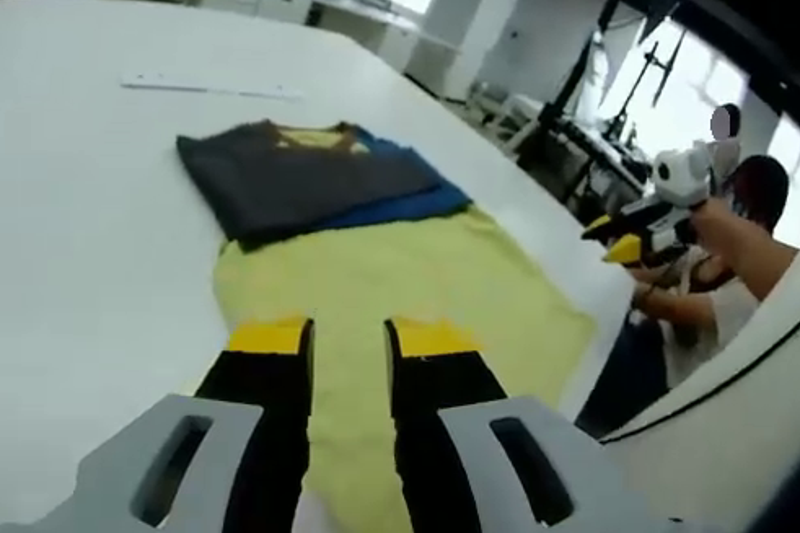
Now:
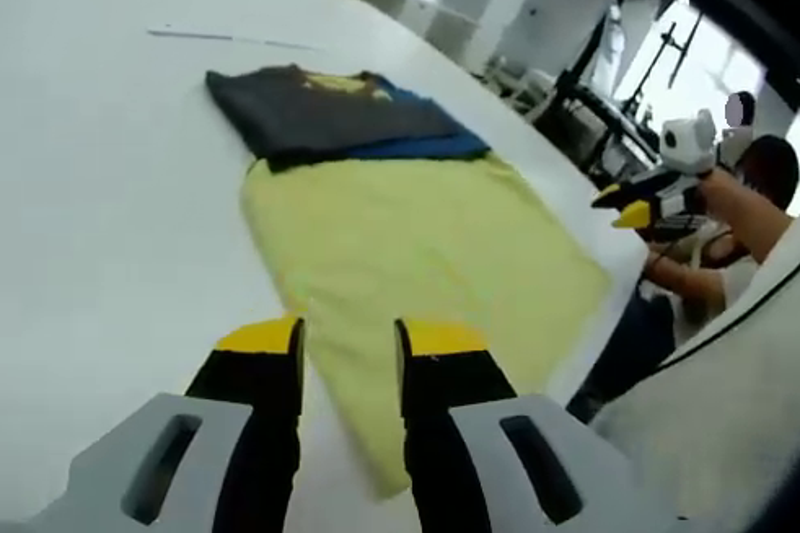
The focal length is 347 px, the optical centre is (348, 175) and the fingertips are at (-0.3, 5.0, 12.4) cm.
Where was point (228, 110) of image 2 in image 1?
[200, 180]
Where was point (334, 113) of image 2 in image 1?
[310, 177]
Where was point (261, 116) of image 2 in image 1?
[233, 188]
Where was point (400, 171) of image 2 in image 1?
[377, 236]
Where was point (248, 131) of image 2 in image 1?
[220, 206]
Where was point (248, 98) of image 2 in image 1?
[220, 165]
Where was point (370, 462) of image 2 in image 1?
out of view
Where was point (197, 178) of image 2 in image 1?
[170, 261]
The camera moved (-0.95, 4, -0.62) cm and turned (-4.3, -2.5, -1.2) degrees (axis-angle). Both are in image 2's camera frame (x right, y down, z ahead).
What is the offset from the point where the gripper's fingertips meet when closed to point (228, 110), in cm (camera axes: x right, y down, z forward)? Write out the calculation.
In image 1: (200, 180)
Lens distortion: too large to triangulate
Depth by eye ≈ 30.4 cm
Right of the camera ≈ -11.1 cm
Down from the camera ≈ -6.1 cm
Offset = (right, down, depth) − fingertips = (-11.1, -6.1, 30.4) − (-0.3, 5.0, 12.4) = (-10.8, -11.1, 18.0) cm
Between the fingers? no
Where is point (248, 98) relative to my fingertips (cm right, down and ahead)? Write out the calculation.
In image 1: (220, 165)
Lens distortion: too large to triangulate
Depth by eye ≈ 32.5 cm
Right of the camera ≈ -9.8 cm
Down from the camera ≈ -7.5 cm
Offset = (right, down, depth) − fingertips = (-9.8, -7.5, 32.5) − (-0.3, 5.0, 12.4) = (-9.5, -12.5, 20.1) cm
Between the fingers? no
